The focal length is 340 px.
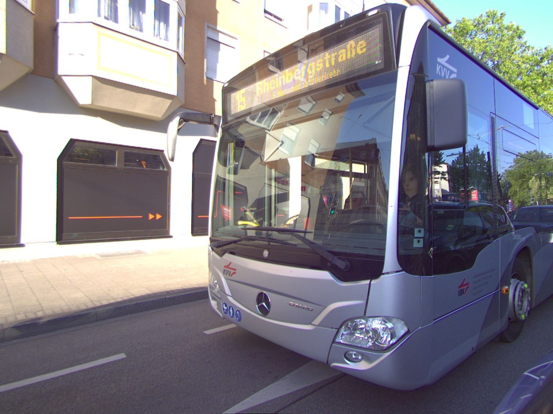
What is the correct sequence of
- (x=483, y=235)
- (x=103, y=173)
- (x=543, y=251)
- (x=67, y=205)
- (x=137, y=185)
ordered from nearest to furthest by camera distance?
(x=483, y=235) < (x=543, y=251) < (x=67, y=205) < (x=103, y=173) < (x=137, y=185)

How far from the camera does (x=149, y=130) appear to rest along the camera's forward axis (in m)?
9.38

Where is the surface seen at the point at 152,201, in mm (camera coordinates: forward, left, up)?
(9598, 3521, 150)

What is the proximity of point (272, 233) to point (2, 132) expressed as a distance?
7.35m

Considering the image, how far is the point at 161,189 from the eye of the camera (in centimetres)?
976

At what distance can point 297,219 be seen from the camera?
134 inches

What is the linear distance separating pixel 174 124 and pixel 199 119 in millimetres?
294

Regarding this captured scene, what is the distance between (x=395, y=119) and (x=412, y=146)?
23cm

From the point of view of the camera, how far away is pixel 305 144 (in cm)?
317

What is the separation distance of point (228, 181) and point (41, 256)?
241 inches

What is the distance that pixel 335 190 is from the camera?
3.67 metres

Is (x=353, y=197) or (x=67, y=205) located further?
(x=67, y=205)

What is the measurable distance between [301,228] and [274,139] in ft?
3.00

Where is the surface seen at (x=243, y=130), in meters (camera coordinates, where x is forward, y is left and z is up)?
(3.82, 0.37, 0.83)

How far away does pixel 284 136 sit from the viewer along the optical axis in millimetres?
3352

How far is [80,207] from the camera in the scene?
27.2 feet

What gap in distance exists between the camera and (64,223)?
26.4 ft

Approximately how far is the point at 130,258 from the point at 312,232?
6.24m

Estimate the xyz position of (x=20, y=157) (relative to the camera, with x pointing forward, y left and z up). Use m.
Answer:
(7.39, 5.72, 1.06)

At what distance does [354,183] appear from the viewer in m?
4.61

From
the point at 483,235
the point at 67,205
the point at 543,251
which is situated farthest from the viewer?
the point at 67,205

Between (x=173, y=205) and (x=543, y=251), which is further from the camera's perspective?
(x=173, y=205)

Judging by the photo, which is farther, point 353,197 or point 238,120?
point 353,197
